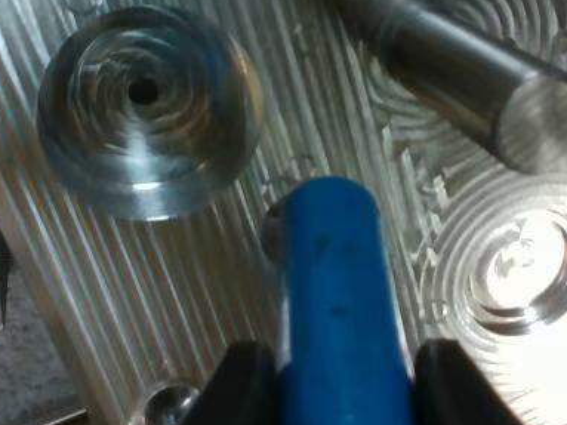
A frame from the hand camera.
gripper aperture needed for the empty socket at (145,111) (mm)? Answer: 40 mm.
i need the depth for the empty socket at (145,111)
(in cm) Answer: 16.8 cm.
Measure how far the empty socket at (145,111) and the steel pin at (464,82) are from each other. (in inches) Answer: 2.4 in.
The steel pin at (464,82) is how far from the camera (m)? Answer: 0.146 m.
